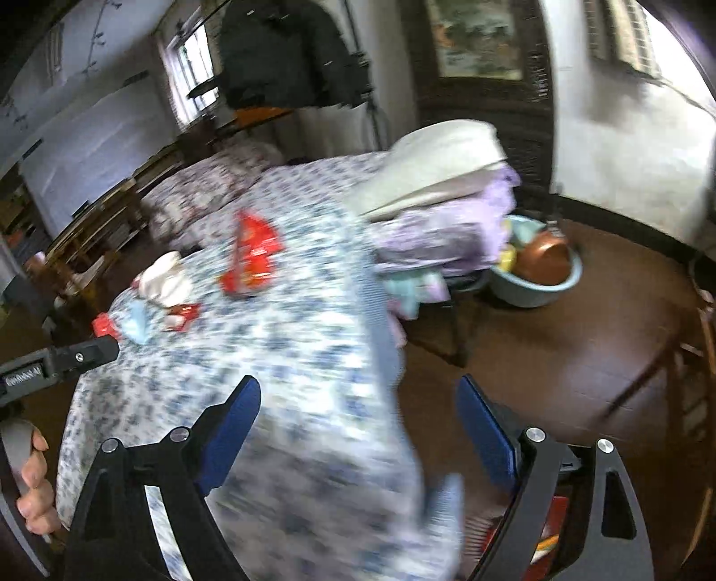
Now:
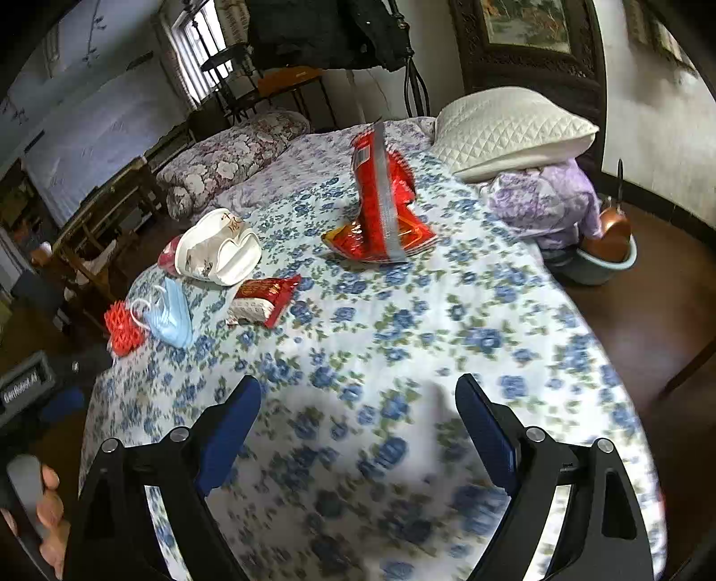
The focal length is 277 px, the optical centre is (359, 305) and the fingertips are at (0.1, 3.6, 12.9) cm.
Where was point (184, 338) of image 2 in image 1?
[141, 338]
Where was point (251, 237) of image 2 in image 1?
[185, 275]
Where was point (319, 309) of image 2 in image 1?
[208, 323]
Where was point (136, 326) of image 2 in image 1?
[114, 330]
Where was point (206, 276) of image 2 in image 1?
[155, 300]
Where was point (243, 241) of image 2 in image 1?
[180, 278]
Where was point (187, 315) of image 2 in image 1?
[145, 324]
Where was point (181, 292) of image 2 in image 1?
[144, 310]
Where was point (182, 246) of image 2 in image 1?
[144, 278]
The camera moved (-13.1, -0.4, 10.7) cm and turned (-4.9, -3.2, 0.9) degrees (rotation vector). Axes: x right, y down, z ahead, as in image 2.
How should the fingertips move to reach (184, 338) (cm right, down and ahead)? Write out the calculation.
In image 1: (141, 338)
Lens distortion: too large to triangulate
Estimated depth: about 20.2 cm
Right of the camera: about -15.0 cm
Down from the camera: about 2.9 cm
Offset = (right, down, depth) - fingertips = (-15.0, 2.9, 20.2) - (0.1, 3.6, 12.9) = (-15.1, -0.7, 7.3) cm
Between the fingers? no
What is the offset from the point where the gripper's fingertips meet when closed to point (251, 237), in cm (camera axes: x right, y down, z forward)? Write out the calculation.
In image 1: (185, 275)
Lens distortion: too large to triangulate
Estimated depth: about 23.7 cm
Right of the camera: about -10.0 cm
Down from the camera: about -6.3 cm
Offset = (right, down, depth) - fingertips = (-10.0, -6.3, 23.7) - (0.1, 3.6, 12.9) = (-10.1, -9.9, 10.8) cm
Between the fingers? no
